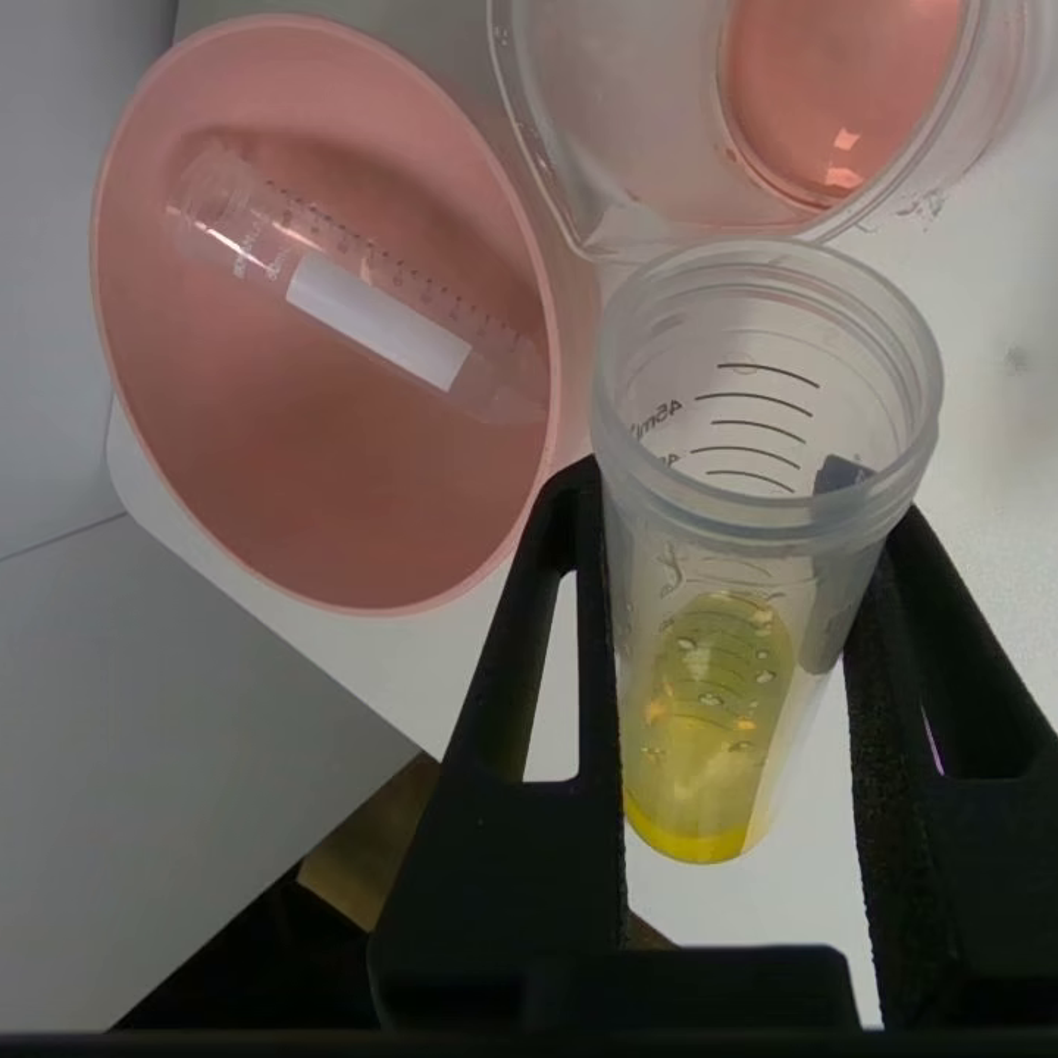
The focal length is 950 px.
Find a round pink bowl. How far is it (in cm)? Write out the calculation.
Location: (353, 487)
Edge pixels: (151, 460), (501, 168)
Size in pixels = √((501 - 151)² + (460 - 168)²) = 456 px
True size ≈ 13.2 cm
Distance = focal length · true size / size in pixels = 950 · 13.2 / 456 = 27.5 cm
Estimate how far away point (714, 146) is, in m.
0.248
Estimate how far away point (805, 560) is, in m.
0.093
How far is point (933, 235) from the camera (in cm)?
23.9
